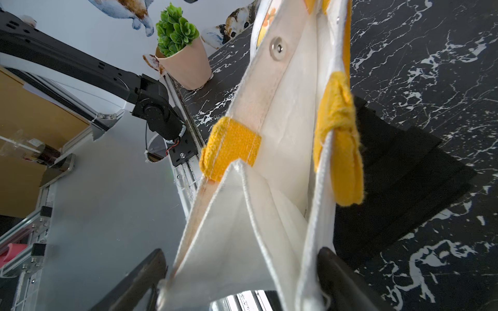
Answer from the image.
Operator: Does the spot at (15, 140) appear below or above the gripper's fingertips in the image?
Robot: above
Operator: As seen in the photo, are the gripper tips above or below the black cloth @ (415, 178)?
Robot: below
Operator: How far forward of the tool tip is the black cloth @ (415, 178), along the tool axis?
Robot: about 15.6cm
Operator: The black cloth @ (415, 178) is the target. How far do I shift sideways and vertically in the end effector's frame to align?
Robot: right by 25.5cm / down by 5.2cm
